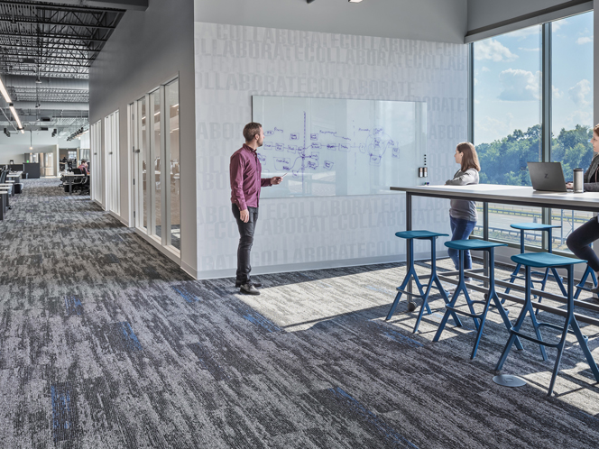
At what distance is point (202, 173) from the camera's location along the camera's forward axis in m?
6.48

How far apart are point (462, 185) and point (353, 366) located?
2.20 m

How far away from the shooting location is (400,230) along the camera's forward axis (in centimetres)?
754

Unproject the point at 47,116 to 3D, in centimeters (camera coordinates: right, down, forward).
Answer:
(-1296, -558, 3340)

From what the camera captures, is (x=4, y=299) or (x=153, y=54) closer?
(x=4, y=299)

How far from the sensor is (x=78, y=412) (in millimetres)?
3133

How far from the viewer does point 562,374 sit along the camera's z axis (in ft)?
11.2

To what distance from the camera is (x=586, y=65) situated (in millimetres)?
6018

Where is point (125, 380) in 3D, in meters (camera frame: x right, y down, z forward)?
(-0.97, 0.88, 3.60)

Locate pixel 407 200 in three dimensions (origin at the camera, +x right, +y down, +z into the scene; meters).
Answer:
(0.88, -0.19, 4.98)

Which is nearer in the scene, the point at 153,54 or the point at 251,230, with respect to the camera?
the point at 251,230

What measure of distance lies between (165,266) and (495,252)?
393cm

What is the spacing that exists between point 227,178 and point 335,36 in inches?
79.4

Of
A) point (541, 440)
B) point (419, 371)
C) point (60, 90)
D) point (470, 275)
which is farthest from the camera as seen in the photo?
point (60, 90)

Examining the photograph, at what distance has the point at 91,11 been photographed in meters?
11.2

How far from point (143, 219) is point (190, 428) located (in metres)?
7.67

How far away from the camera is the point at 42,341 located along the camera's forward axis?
175 inches

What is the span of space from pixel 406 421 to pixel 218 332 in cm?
201

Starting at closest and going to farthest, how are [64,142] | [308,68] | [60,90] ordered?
[308,68], [60,90], [64,142]

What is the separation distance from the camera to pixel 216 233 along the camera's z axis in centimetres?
661

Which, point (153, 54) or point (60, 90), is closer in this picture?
point (153, 54)

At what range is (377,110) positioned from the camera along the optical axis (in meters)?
7.24

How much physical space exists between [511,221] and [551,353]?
349 centimetres
